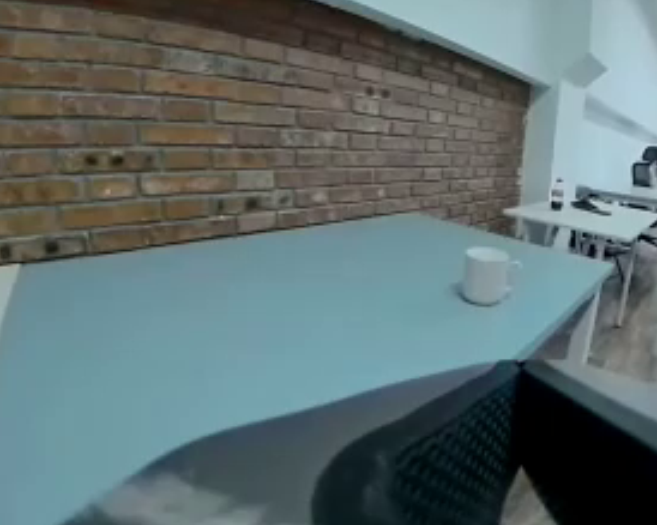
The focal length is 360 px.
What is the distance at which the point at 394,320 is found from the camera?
631 millimetres

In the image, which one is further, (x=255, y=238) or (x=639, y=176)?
(x=639, y=176)

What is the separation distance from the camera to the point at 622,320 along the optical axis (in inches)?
68.11

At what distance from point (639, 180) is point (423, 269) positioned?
316.0cm

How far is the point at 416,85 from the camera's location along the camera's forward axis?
48.19 inches

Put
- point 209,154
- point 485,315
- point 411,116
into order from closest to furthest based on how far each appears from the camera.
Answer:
point 485,315 < point 209,154 < point 411,116

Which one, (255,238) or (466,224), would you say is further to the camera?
(466,224)

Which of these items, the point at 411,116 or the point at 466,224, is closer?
the point at 411,116

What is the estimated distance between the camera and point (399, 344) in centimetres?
56.0

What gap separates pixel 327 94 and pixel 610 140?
3215 millimetres

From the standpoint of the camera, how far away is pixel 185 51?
2.780ft

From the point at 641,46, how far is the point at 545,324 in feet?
12.547

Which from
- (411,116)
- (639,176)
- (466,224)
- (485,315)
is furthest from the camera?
(639,176)

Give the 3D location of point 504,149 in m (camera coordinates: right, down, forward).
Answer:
(0.866, -0.569, 1.636)

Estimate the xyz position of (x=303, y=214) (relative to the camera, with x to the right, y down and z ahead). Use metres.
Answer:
(-0.078, -0.143, 1.159)

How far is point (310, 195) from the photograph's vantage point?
1.153 metres

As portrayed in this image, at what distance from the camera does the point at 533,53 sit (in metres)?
1.342

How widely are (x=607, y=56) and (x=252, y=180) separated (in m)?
1.993

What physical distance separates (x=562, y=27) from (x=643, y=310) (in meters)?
1.921

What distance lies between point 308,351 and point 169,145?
0.637 meters

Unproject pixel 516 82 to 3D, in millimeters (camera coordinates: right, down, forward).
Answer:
(909, -930, 1534)

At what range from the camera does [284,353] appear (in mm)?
560

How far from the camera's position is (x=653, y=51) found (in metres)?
2.487
